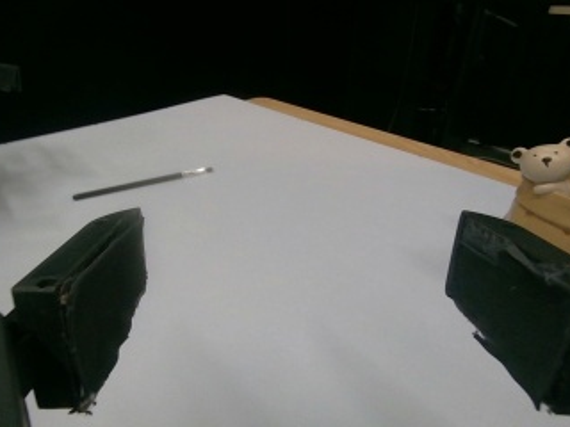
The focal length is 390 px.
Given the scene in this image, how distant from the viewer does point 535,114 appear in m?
1.967

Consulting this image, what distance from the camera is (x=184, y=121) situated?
0.587 meters

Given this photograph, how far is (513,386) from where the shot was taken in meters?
0.220

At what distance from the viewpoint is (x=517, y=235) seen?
2.97 inches

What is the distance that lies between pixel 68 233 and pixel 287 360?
22.9cm

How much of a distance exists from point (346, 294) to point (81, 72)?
1.081 m

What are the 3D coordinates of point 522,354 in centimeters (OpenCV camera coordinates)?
(4.1, 2.5, 7.0)

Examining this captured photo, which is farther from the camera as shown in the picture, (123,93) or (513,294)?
(123,93)

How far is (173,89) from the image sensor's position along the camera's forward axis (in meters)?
1.274

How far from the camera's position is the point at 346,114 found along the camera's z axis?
1.786 meters

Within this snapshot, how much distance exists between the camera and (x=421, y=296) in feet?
0.915

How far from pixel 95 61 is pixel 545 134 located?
2.032 m

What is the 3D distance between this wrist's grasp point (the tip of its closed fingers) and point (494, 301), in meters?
0.054

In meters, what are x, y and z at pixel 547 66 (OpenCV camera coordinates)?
(1.197, -0.673, 1.847)

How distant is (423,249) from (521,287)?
0.266m

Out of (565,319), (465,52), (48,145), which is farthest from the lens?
(465,52)

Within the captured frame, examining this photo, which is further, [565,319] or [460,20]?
[460,20]

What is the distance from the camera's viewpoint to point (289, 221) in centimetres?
35.7

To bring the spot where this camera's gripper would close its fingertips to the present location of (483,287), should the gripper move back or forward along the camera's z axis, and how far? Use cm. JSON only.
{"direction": "back", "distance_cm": 3.3}

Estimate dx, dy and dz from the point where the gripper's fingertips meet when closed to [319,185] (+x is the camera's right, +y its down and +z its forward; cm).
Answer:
(3.5, -3.6, 30.4)

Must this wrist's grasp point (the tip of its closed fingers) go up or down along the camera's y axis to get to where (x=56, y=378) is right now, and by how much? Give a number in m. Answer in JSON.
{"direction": "down", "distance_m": 0.023}

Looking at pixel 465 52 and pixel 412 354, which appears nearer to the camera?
pixel 412 354

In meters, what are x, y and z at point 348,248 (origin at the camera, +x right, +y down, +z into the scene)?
(0.052, 0.029, 0.325)

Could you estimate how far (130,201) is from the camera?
0.381 m

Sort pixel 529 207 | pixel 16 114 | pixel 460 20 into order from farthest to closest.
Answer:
1. pixel 460 20
2. pixel 16 114
3. pixel 529 207

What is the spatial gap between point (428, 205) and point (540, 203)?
0.426ft

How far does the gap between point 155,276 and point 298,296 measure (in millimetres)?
108
